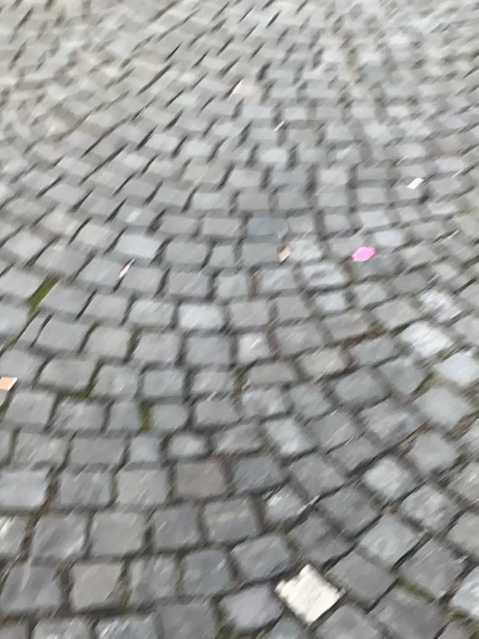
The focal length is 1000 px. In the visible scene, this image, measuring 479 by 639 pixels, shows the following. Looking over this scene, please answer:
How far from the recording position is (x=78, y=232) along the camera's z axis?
86.7 inches

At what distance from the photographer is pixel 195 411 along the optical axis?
1.84 m

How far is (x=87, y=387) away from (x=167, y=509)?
0.33m

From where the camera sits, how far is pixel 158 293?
2068 millimetres

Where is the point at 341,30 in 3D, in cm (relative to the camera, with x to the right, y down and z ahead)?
(29, -82, 282)

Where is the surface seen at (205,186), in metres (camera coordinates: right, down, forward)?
(-0.08, -0.31, 2.32)

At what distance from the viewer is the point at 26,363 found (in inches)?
76.1

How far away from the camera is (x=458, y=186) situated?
91.0 inches

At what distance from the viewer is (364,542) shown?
1.62m

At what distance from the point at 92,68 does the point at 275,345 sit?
44.0 inches

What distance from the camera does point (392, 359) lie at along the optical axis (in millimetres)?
1929

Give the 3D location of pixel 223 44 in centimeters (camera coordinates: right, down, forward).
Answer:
(-4, -76, 275)

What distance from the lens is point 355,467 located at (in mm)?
1740

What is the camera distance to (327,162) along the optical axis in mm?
2380
